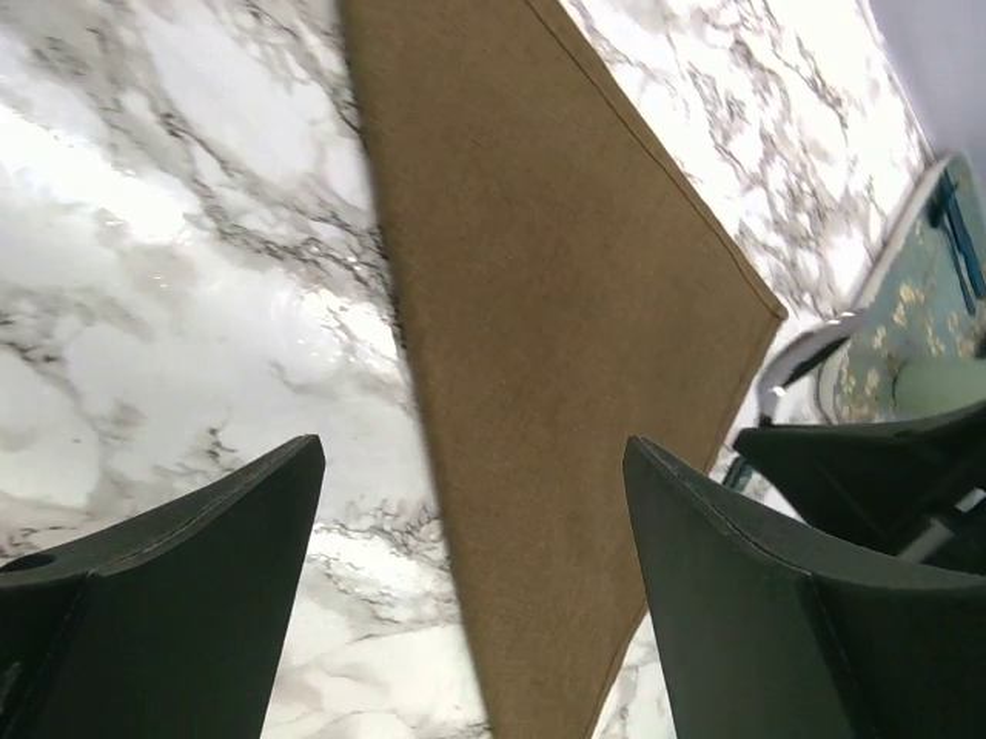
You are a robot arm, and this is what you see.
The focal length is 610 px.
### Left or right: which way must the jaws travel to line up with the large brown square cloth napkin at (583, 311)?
right

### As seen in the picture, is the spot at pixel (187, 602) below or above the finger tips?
below

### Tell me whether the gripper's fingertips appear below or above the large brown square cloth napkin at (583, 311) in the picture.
below

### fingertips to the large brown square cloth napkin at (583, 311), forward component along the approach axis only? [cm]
18.3

